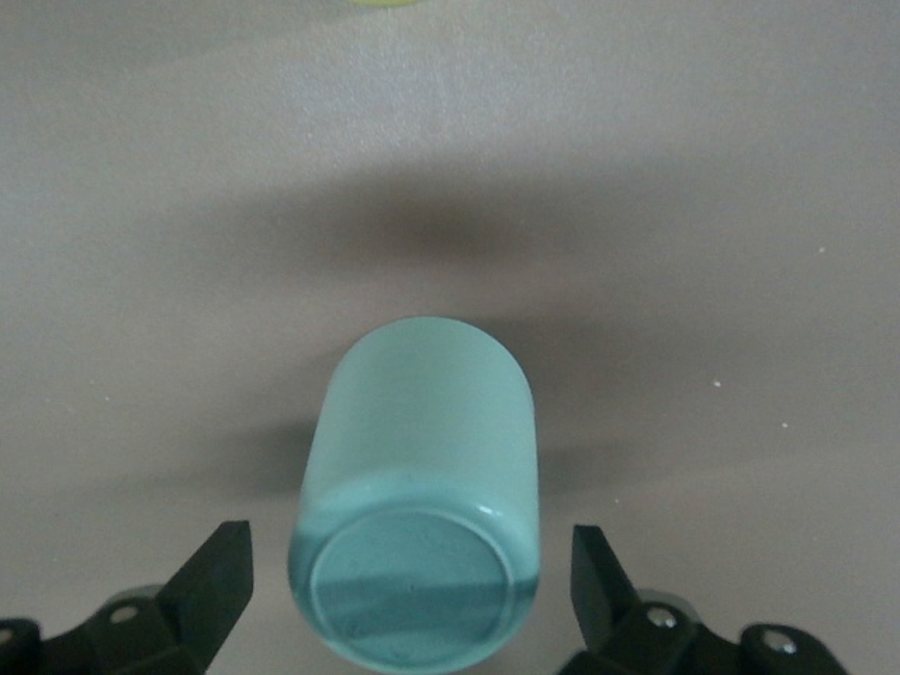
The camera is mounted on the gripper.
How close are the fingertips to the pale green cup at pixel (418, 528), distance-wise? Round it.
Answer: about 0.06 m
